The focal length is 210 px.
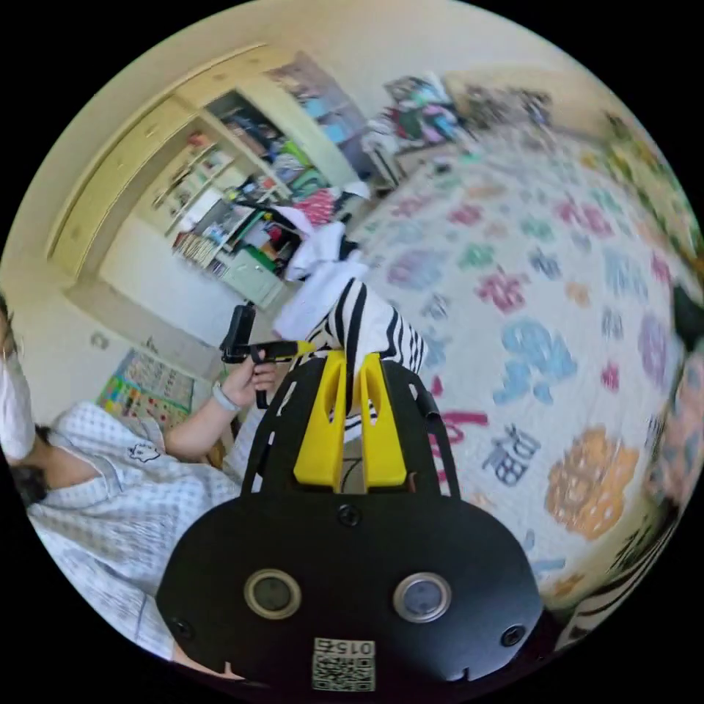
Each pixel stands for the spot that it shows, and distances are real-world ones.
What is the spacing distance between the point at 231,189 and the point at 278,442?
105.56 inches

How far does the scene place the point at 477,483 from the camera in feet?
0.695

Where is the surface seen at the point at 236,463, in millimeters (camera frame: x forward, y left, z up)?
(358, 233, -219)

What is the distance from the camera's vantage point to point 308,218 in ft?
3.209

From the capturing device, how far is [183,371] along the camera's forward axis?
5.033 feet

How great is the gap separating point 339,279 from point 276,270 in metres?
1.981

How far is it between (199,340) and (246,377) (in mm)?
2594

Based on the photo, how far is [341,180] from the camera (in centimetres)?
172.9

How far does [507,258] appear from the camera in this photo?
32.1 cm

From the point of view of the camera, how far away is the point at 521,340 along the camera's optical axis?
254mm

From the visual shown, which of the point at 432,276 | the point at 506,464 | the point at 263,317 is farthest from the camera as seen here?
the point at 263,317

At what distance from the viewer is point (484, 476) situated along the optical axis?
0.693 ft

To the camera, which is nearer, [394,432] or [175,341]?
[394,432]

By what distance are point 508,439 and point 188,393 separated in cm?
191.1

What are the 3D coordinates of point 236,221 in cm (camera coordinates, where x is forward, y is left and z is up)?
(155.8, 108.4, 131.2)

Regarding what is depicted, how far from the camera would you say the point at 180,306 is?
1916mm

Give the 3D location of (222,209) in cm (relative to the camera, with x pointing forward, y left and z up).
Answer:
(157.7, 131.8, 154.2)

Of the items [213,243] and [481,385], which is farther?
[213,243]

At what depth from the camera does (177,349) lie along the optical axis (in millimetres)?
1717

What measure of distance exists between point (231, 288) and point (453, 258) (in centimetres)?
247.4

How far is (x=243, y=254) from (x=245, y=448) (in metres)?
1.955

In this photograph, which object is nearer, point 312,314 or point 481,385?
point 481,385

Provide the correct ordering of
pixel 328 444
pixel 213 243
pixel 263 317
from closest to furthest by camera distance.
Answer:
pixel 328 444 < pixel 213 243 < pixel 263 317
